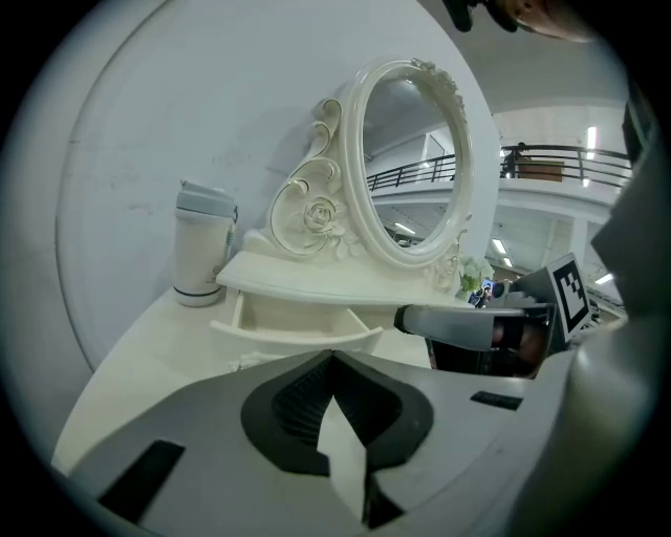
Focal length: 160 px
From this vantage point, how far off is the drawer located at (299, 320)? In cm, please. 20.3 cm
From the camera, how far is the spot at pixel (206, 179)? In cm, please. 23.0 cm
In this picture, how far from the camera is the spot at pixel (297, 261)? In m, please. 0.301 m
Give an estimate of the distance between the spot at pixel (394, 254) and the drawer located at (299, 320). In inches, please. 11.1 in
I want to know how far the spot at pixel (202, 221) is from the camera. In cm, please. 17.0 cm
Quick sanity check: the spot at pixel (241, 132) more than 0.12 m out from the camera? Yes
